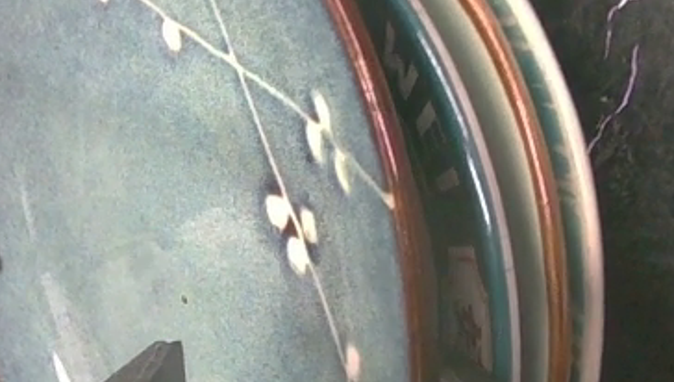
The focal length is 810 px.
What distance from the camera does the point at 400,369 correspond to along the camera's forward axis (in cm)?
14.1

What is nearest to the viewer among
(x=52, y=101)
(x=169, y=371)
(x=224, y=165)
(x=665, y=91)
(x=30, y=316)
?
(x=169, y=371)

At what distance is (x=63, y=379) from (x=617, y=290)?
176mm

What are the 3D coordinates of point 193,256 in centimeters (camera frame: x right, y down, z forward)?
(-3.7, 1.7, 20.6)

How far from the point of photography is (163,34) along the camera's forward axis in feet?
0.629

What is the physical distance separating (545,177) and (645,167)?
40 mm

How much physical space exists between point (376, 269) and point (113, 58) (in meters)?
0.107

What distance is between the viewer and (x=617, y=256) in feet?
0.552

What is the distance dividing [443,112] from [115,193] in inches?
5.11

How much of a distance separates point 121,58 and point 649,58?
128mm

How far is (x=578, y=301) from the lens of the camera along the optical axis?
13.9 centimetres

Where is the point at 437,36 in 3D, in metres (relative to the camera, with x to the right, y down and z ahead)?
(0.016, -0.024, 0.131)

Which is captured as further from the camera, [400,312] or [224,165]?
[224,165]

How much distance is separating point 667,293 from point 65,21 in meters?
0.167

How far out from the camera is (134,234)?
0.226m

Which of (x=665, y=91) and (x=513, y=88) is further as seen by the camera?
(x=665, y=91)

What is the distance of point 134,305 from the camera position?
23.1 cm

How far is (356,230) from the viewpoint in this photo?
0.483ft

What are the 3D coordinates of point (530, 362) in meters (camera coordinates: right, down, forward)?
(0.032, 0.028, 0.132)

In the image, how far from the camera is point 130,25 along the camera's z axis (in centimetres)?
20.2

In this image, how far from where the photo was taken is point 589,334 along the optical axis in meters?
0.141

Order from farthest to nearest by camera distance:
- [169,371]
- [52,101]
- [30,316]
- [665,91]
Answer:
[30,316], [52,101], [665,91], [169,371]

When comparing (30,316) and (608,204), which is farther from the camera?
(30,316)
